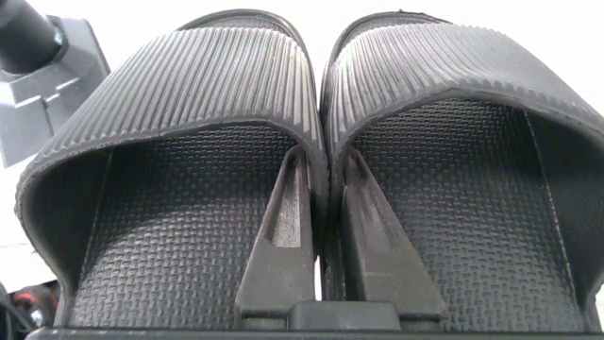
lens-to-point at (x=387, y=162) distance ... 124 millimeters
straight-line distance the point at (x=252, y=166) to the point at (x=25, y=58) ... 360 millimeters
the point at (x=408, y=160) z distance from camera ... 124 millimeters
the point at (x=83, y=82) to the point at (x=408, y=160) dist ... 372 millimeters
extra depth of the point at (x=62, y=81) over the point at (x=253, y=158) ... 213 millimeters
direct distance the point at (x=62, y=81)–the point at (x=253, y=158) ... 339 millimeters
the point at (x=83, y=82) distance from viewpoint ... 342 millimeters
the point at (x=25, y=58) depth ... 327 millimeters
